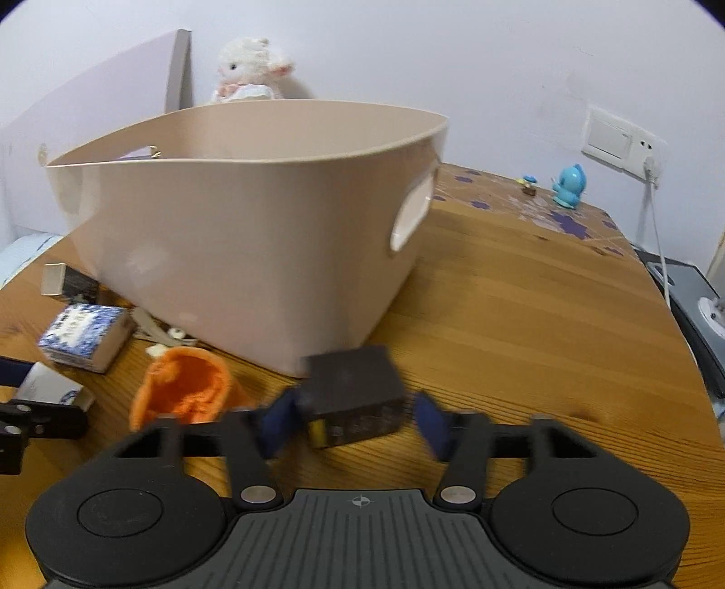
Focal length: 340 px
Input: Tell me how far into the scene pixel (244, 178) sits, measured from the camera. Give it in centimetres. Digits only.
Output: 9.3
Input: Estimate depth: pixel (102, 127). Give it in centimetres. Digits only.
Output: 56.3
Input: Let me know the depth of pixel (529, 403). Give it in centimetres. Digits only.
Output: 17.2
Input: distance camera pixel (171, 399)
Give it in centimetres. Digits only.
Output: 13.4
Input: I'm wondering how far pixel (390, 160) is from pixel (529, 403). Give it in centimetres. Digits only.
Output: 14.8
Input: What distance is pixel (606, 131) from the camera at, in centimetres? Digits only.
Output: 38.6
